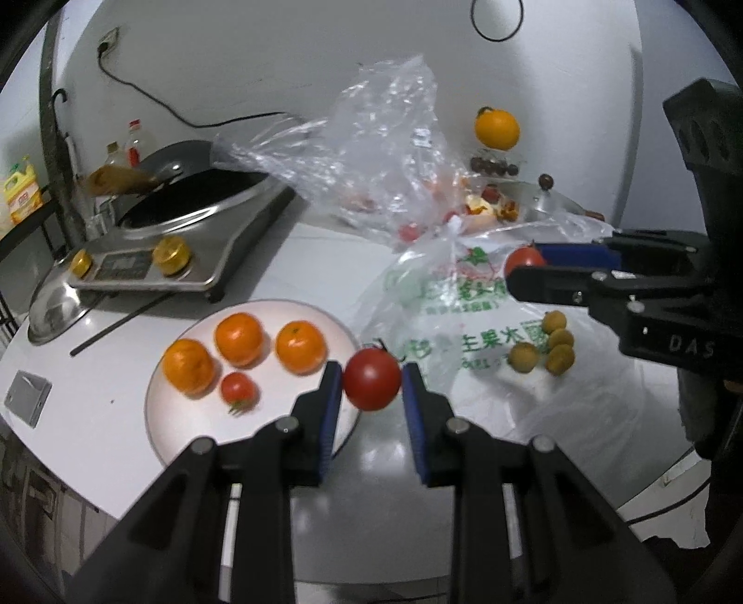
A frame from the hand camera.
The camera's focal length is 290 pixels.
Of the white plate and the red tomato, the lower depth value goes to the red tomato.
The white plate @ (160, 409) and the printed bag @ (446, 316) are 27 cm apart.
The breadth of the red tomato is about 3 cm.
